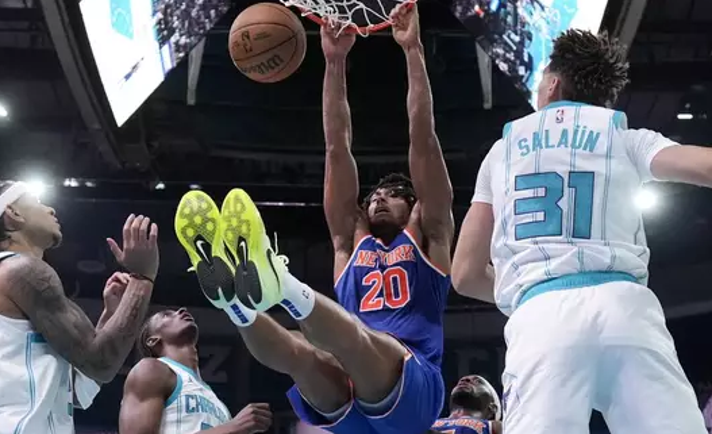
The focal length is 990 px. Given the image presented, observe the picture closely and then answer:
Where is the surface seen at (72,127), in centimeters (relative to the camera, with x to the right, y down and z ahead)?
(-344, -108, 1200)

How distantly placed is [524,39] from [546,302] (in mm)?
5597

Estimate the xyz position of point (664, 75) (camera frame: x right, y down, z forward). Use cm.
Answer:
(310, -143, 985)

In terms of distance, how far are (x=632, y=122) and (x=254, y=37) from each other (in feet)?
23.0

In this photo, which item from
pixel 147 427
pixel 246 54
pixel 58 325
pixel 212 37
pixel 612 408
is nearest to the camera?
pixel 612 408

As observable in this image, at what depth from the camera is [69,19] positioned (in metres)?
7.30

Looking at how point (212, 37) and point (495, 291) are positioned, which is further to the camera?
point (212, 37)

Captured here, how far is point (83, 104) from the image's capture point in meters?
8.07

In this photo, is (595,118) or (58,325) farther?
(58,325)

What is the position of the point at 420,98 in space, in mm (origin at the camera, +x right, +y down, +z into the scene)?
(283, -518, 4284)

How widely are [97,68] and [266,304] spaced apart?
5139mm

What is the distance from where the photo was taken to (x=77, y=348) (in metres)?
3.45

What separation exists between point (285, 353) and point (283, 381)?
30.8ft

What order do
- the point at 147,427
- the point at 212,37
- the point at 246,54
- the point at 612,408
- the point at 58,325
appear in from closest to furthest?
the point at 612,408 < the point at 58,325 < the point at 147,427 < the point at 246,54 < the point at 212,37

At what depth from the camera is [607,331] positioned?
2.51 meters

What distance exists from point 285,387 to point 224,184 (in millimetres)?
2951

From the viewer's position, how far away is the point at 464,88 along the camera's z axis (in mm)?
12453

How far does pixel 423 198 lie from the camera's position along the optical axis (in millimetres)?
4355

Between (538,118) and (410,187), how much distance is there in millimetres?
1874

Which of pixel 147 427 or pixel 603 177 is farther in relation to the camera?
pixel 147 427

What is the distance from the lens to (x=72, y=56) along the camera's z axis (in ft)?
24.9

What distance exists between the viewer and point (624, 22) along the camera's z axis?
710 centimetres

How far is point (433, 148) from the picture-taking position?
14.1 ft
